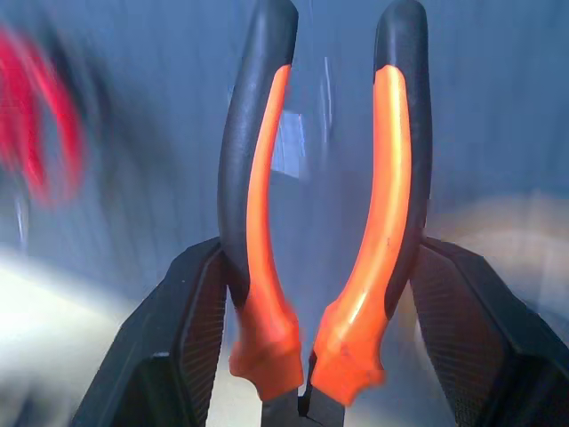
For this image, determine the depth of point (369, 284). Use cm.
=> 7.8 centimetres
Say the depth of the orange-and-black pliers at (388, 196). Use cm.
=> 7.8 centimetres
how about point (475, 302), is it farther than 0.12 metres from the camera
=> No
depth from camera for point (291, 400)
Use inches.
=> 3.3 inches
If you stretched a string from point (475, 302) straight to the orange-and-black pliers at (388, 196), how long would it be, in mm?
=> 27 millimetres
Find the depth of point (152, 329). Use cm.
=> 6.2 centimetres
